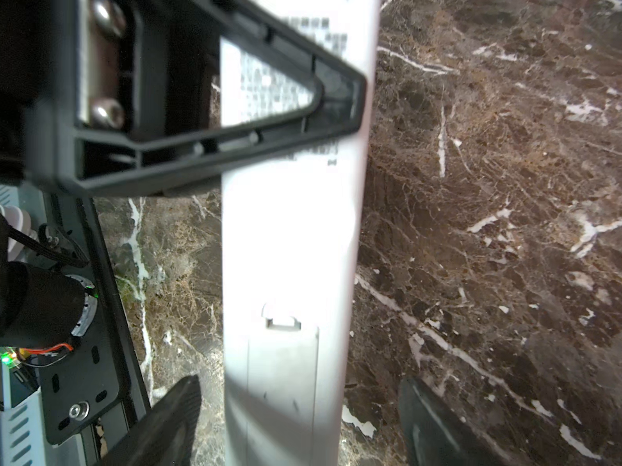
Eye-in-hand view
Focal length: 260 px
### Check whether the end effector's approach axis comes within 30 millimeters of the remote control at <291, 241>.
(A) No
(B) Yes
(A) No

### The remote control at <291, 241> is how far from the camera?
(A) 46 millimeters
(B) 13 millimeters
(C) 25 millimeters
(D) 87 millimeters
(D) 87 millimeters

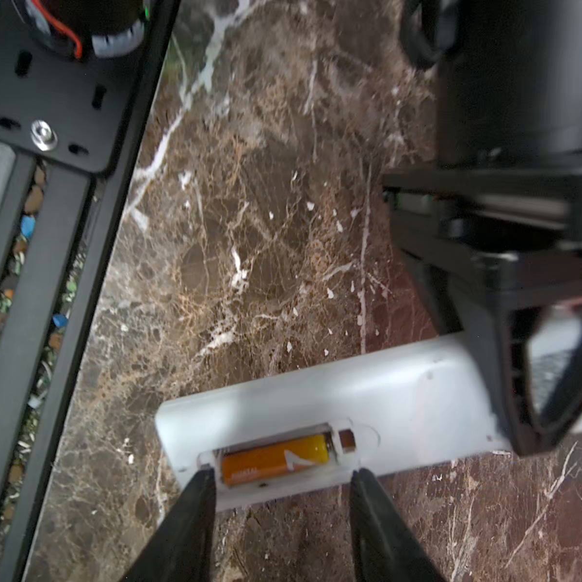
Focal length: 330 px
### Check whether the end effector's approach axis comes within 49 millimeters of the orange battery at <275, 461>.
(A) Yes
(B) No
(A) Yes

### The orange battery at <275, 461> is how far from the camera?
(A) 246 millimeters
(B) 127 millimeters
(B) 127 millimeters

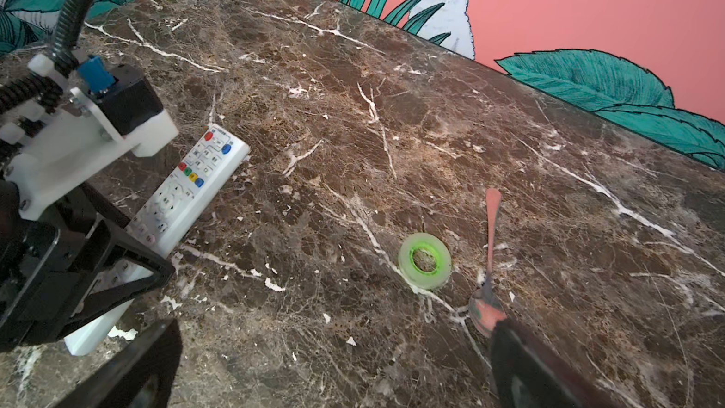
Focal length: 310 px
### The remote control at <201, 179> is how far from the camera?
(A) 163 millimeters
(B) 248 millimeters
(B) 248 millimeters

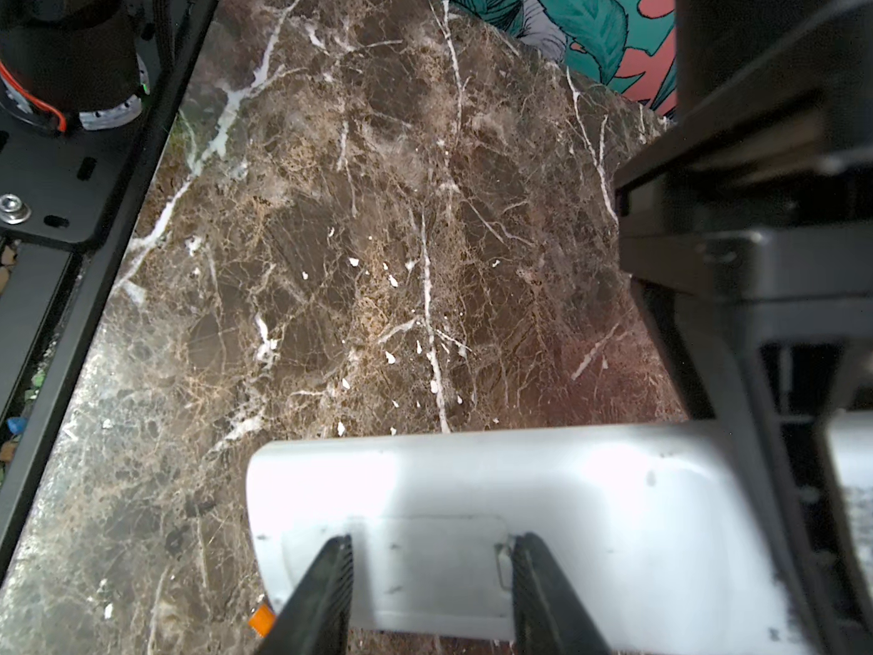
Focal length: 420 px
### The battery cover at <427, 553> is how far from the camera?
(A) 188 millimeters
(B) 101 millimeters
(B) 101 millimeters

